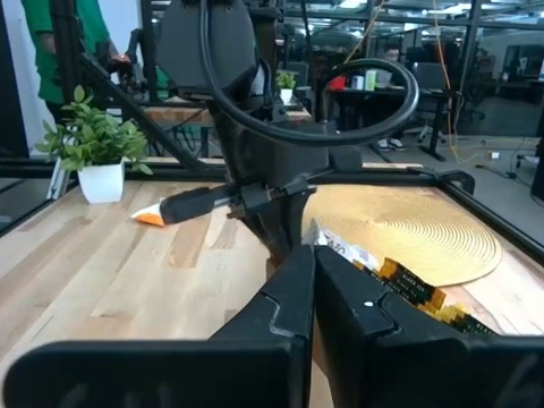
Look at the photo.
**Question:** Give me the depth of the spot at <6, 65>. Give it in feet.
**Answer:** 8.6 ft

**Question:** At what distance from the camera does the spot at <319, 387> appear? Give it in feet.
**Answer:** 0.9 ft

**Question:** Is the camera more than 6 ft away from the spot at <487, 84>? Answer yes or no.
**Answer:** yes

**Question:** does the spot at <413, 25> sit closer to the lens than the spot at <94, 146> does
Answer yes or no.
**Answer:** no

